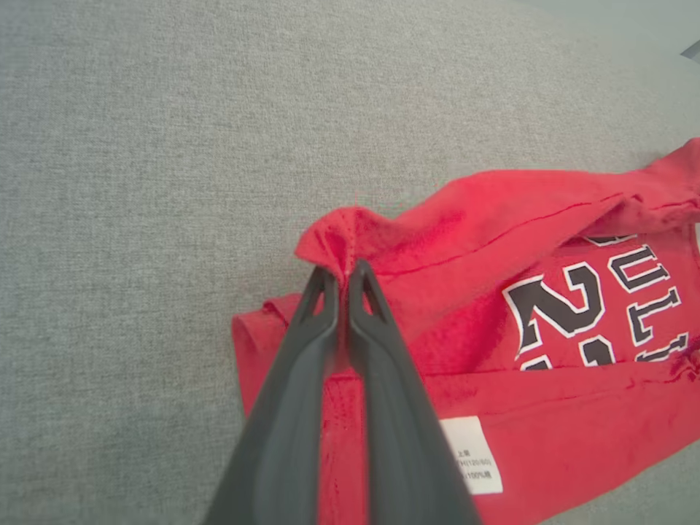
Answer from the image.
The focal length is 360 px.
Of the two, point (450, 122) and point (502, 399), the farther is point (450, 122).
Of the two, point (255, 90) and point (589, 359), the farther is point (589, 359).
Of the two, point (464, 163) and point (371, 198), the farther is point (464, 163).
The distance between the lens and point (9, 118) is 14 cm.
